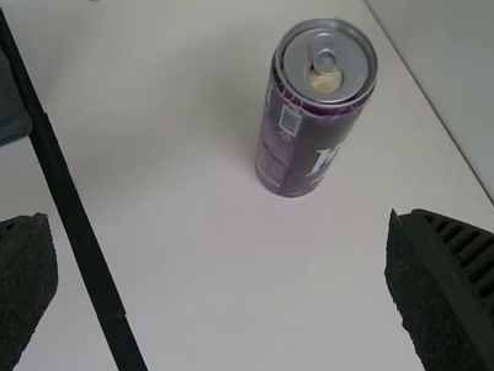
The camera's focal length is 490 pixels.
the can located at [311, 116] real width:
2.2 in
